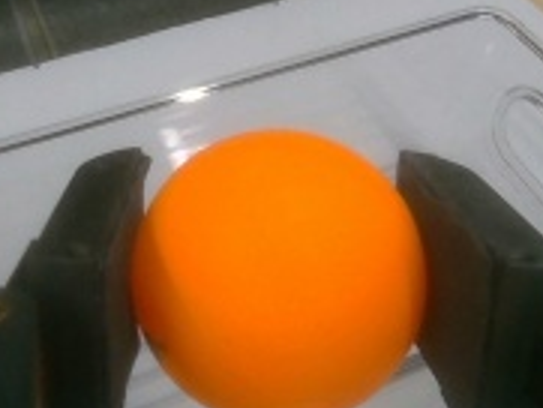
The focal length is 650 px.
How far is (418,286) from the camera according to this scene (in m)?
0.085

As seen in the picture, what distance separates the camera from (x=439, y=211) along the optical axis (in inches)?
3.32

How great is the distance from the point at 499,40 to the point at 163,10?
3.913 ft

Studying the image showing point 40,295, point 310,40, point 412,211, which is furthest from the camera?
point 310,40

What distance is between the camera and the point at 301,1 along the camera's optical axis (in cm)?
33.5

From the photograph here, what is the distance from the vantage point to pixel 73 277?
69 mm

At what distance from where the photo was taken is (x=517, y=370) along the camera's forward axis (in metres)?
0.076

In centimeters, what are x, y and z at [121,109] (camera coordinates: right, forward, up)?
(-4.3, 18.2, 2.7)

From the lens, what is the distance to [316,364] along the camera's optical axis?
0.254ft

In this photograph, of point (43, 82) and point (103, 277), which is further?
point (43, 82)

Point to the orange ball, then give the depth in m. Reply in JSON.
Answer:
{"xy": [280, 274], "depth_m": 0.076}

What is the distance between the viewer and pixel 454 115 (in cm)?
25.3

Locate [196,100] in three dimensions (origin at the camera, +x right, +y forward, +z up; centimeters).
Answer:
(-2.2, 19.1, 3.1)

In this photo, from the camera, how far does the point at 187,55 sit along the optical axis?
1.003 ft

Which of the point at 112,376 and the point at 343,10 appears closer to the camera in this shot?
the point at 112,376

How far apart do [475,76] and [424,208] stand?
161mm

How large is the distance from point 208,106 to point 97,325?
0.134m

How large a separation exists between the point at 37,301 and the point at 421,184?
52mm
